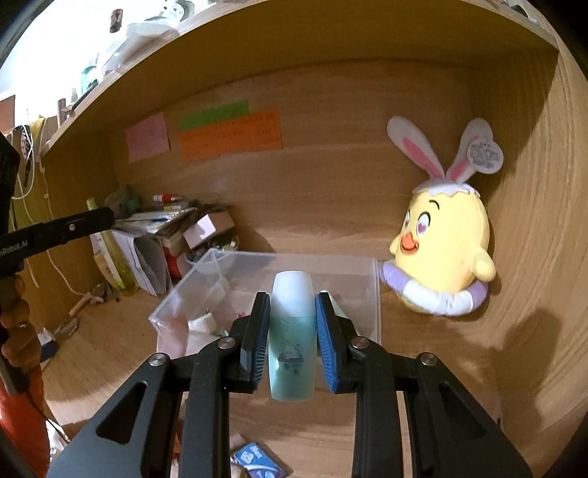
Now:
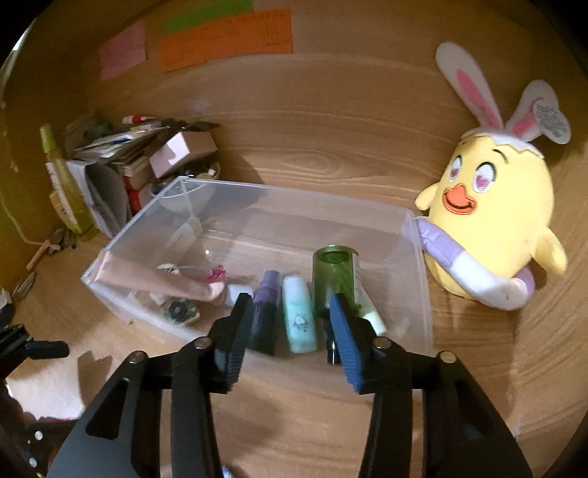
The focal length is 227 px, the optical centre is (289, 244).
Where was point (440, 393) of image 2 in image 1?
on the gripper
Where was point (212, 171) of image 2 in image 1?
[233, 243]
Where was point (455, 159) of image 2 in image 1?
[407, 212]
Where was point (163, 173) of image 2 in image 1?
[196, 245]
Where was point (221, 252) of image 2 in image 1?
[244, 302]
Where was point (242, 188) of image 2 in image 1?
[257, 256]
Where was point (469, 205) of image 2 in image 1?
[415, 246]
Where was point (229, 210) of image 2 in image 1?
[249, 271]
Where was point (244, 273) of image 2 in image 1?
hidden
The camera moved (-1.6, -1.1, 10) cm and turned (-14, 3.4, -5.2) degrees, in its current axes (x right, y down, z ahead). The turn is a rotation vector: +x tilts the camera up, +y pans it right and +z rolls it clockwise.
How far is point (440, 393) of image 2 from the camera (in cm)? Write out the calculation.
Match in image 1: it moves with the camera, so can't triangulate
Depth: about 4.9 cm
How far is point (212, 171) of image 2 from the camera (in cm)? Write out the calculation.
Match in image 1: (233, 243)
Lens distortion: too large to triangulate
Depth: about 28.4 cm
